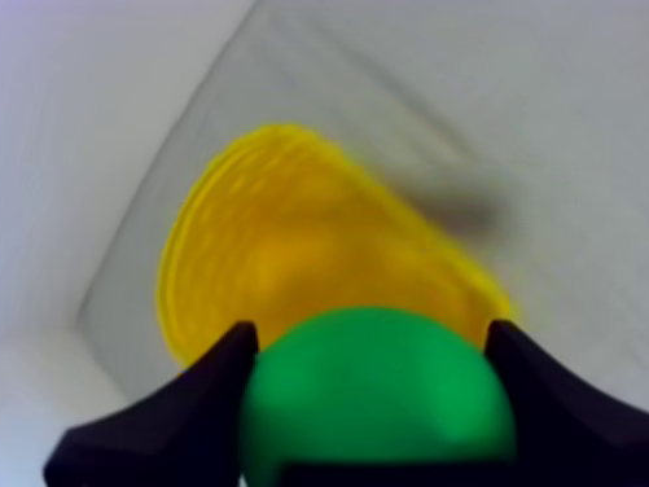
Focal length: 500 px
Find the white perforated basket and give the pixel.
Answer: not in frame
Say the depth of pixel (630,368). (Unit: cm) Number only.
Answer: 31.3
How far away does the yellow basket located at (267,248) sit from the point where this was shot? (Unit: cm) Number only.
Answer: 39.8
